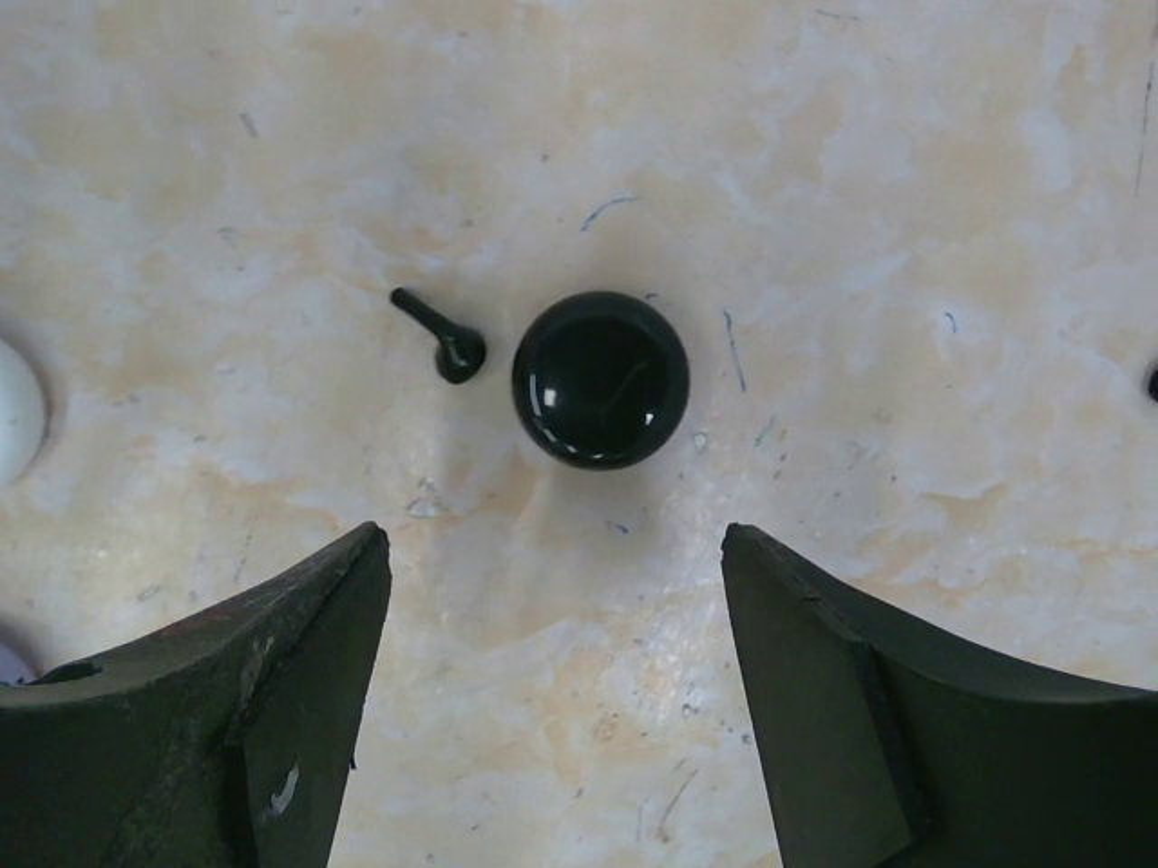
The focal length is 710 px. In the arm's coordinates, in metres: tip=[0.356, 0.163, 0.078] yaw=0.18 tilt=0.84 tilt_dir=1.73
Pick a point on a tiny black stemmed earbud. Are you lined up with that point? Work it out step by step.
Tiny black stemmed earbud: pixel (460, 353)
Going straight down, the gripper lands at: (557, 501)
Error right in the image ≈ -0.027 m
Error up in the image ≈ 0.042 m
Image right, in the arm's axes = (cos(yaw), sin(yaw)) = (cos(0.18), sin(0.18)) = (0.984, 0.179)
Image up, in the arm's axes = (-sin(yaw), cos(yaw)) = (-0.179, 0.984)
Move = error right · image right + error up · image up = -0.027 · (0.984, 0.179) + 0.042 · (-0.179, 0.984) = (-0.034, 0.036) m
Target = tip + move = (0.356, 0.163) + (-0.034, 0.036) = (0.322, 0.199) m
Length of the move = √((-0.034)² + 0.036²) = 0.050 m
Lined up (within 0.02 m)? 0.050 ≥ 0.02, so no
